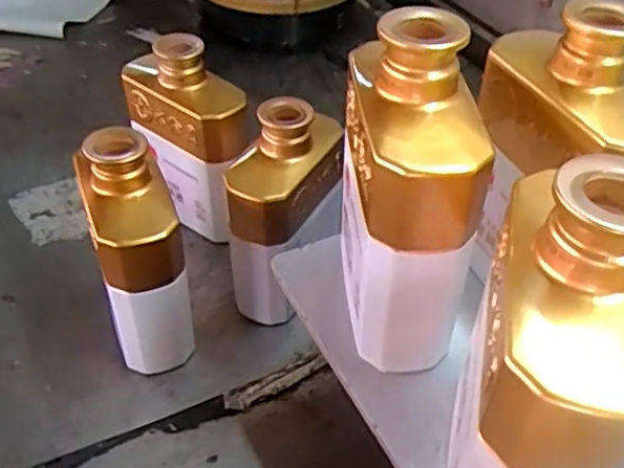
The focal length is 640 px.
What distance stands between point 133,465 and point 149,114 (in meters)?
0.281

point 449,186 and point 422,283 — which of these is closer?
point 449,186

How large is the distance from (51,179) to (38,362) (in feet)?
0.754

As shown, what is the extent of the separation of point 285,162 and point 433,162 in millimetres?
208

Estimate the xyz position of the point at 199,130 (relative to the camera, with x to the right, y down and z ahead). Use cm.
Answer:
(-8.7, -8.0, 51.0)

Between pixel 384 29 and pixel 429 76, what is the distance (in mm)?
27

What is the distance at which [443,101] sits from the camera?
27.7 cm

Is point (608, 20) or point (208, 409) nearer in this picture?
point (608, 20)

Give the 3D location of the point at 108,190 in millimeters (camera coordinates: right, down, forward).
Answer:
(-131, -28, 426)

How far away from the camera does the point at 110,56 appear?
2.682 feet

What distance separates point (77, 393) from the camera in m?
0.473

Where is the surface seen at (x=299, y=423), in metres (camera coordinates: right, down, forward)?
(-0.009, 0.137, 0.455)

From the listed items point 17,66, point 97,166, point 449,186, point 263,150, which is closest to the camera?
point 449,186

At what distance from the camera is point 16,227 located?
1.981ft

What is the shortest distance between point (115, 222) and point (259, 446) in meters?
0.179

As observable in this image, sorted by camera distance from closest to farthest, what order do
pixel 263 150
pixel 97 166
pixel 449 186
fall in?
pixel 449 186 → pixel 97 166 → pixel 263 150

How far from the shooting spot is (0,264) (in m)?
0.569

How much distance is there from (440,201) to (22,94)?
67.2cm

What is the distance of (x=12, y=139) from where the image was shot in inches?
28.52

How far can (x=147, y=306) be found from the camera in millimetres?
441

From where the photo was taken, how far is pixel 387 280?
0.295 m

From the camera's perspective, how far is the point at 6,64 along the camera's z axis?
0.824 metres

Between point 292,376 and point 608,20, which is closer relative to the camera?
point 608,20
